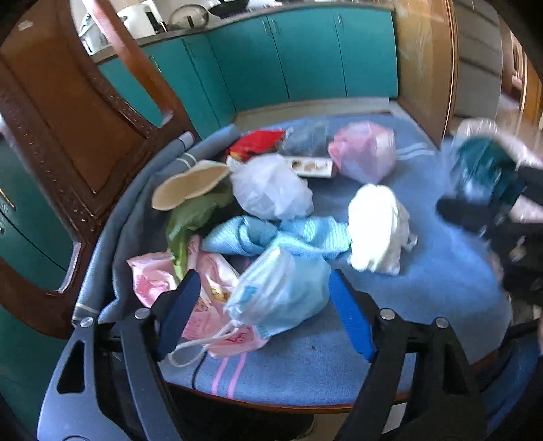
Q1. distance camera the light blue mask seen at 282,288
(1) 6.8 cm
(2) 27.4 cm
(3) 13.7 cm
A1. (3) 13.7 cm

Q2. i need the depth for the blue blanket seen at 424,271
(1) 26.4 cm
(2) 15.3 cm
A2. (2) 15.3 cm

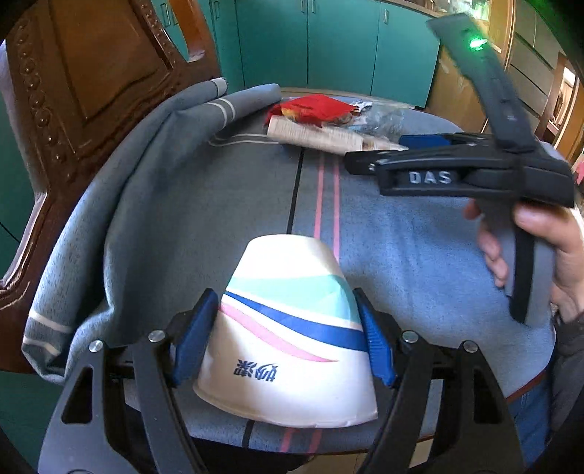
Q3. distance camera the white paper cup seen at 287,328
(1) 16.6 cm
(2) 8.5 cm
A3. (2) 8.5 cm

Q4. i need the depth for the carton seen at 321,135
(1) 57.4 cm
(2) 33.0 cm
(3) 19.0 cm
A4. (3) 19.0 cm

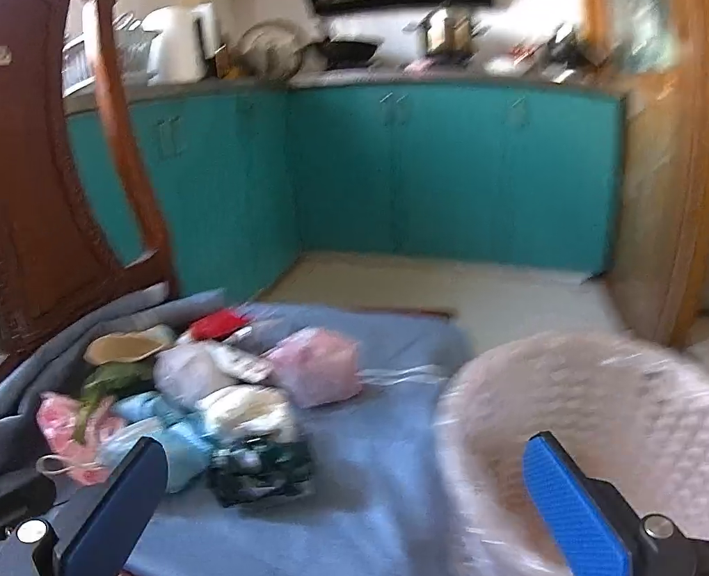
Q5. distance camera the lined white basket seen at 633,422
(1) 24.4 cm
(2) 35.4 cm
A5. (2) 35.4 cm

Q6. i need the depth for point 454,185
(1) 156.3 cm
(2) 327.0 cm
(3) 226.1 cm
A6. (1) 156.3 cm

